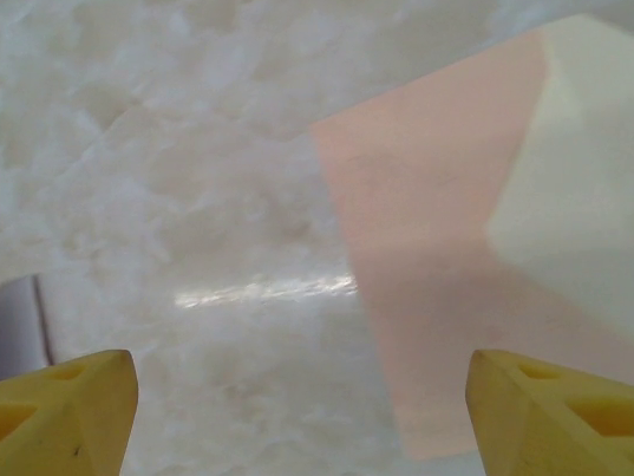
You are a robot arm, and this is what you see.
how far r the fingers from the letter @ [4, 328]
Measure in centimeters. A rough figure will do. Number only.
29
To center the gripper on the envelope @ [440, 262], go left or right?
right
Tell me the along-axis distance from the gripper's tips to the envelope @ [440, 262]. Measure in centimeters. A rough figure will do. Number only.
10
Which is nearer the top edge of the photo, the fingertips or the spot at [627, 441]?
the fingertips
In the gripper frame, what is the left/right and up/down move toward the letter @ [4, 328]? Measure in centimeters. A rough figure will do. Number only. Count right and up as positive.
[-20, -14]
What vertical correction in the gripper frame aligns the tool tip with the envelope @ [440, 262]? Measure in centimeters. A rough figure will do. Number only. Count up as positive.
-4
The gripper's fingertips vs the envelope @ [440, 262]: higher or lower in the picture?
lower
